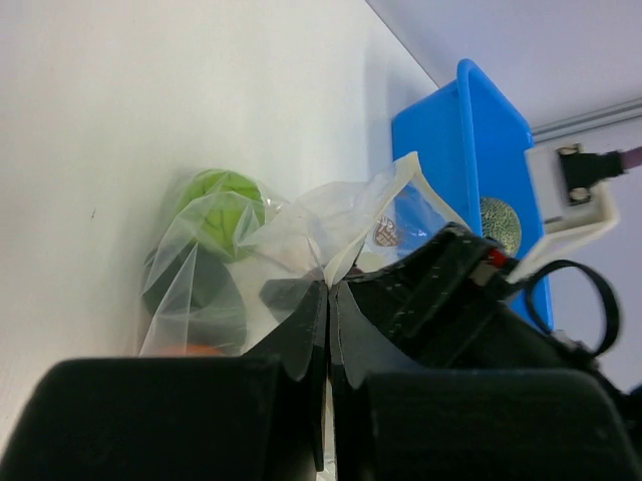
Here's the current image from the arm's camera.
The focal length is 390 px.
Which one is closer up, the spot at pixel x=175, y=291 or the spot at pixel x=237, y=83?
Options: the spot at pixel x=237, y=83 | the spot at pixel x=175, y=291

the spot at pixel x=175, y=291

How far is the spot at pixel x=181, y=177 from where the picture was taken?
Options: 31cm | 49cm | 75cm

31cm

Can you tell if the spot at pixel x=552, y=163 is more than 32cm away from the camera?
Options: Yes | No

No

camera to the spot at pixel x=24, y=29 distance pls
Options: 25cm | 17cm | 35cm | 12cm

25cm

